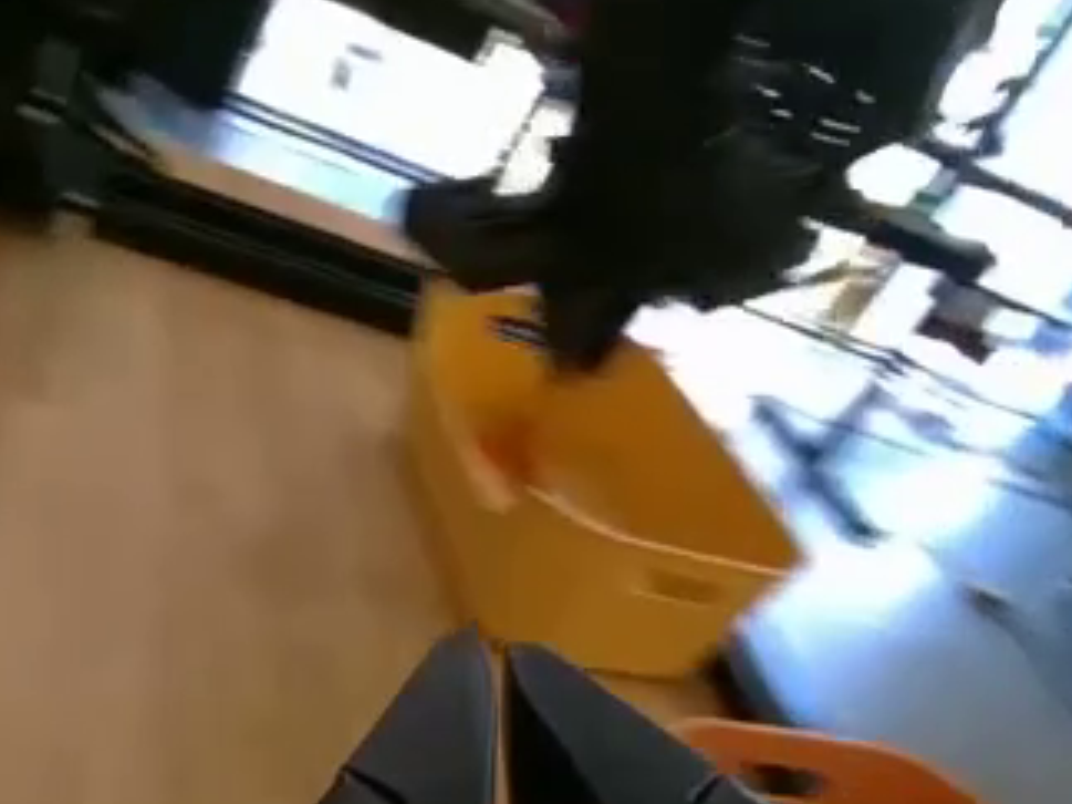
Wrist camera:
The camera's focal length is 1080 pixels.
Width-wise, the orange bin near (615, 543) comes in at 221 millimeters.
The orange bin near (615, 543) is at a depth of 411 millimeters.
